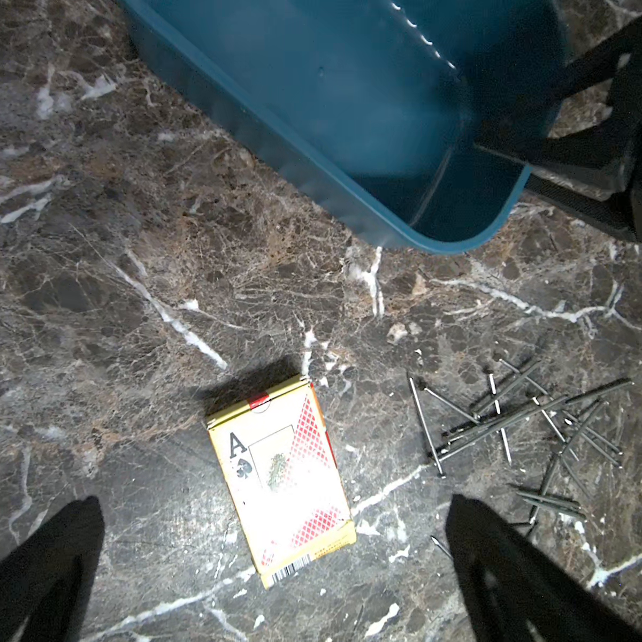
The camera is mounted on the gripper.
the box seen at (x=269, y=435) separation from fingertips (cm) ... 11.8
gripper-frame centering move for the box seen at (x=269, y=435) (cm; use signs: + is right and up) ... [-0.4, -6.9]
